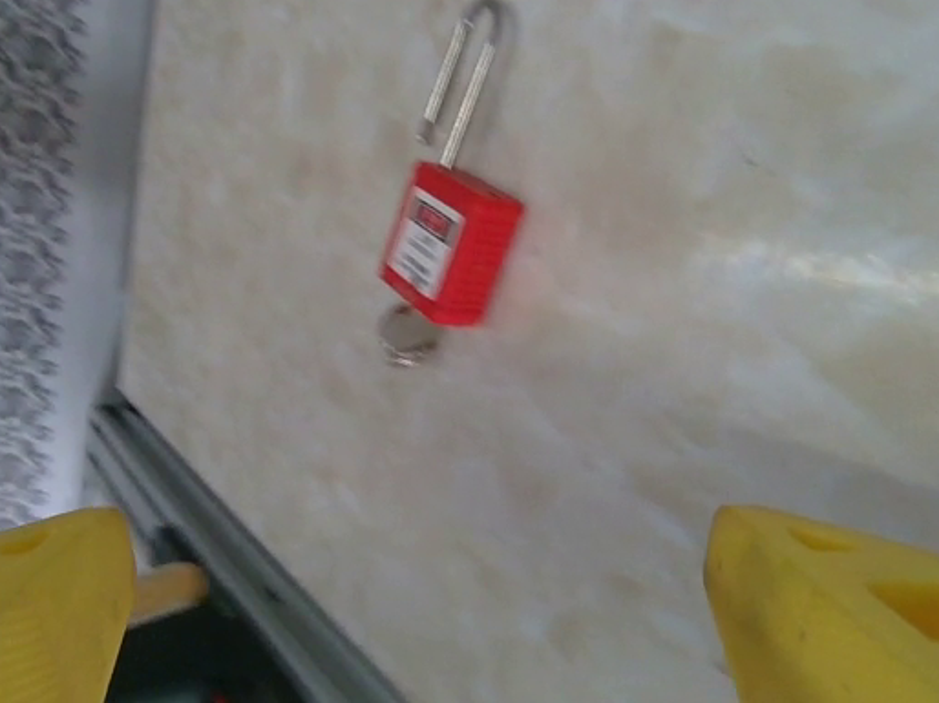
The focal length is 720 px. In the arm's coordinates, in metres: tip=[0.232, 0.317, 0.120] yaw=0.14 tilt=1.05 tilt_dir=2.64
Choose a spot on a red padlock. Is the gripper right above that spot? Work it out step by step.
Red padlock: at (452, 241)
Going straight down, the gripper lands at: (821, 460)
Error right in the picture ~ -0.099 m
Error up in the picture ~ 0.058 m
Picture right, in the arm's axes = (cos(yaw), sin(yaw)) = (cos(0.14), sin(0.14)) = (0.990, 0.140)
Picture up, in the arm's axes = (-sin(yaw), cos(yaw)) = (-0.140, 0.990)
Move = error right * picture right + error up * picture up = -0.099 * (0.990, 0.140) + 0.058 * (-0.140, 0.990) = (-0.106, 0.044) m
Goal = tip + move = (0.232, 0.317) + (-0.106, 0.044) = (0.126, 0.361) m
Length of the move = sqrt((-0.106)**2 + 0.044**2) = 0.115 m
Lined up (within 0.02 m)? 0.115 >= 0.02, so no
